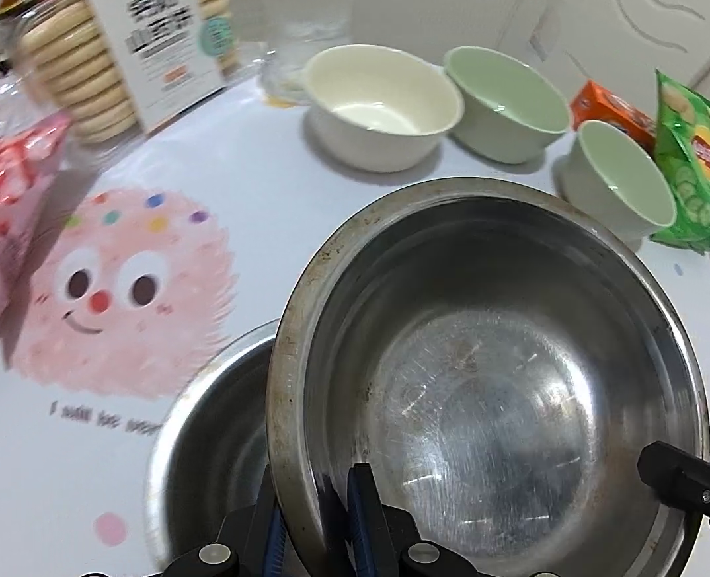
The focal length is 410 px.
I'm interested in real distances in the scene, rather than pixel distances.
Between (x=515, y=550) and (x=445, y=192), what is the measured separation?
5.73 inches

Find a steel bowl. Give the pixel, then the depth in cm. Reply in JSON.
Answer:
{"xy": [488, 409], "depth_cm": 15.8}

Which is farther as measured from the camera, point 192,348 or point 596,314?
point 192,348

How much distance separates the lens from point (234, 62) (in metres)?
0.329

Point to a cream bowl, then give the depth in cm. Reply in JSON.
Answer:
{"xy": [383, 105], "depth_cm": 34.1}

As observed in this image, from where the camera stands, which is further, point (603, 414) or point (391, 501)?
point (603, 414)

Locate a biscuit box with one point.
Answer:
(159, 33)

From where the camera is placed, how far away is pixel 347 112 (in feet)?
1.092

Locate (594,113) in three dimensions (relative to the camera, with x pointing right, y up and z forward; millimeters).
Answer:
(262, 206, 365)

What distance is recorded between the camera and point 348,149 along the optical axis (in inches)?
10.92

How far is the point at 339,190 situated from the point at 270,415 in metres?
0.220

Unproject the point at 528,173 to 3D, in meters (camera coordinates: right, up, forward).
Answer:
(0.159, 0.112, 0.344)

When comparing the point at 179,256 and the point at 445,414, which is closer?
the point at 445,414

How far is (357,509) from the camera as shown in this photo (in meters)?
0.086

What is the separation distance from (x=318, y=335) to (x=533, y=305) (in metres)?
0.111

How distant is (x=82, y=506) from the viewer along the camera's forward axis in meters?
0.173

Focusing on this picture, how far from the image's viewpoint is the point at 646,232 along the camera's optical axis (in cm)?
29.1

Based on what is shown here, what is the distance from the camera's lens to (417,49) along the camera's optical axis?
853 mm

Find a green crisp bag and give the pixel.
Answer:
(691,166)

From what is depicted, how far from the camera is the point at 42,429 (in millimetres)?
187

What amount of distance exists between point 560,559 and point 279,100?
0.373m
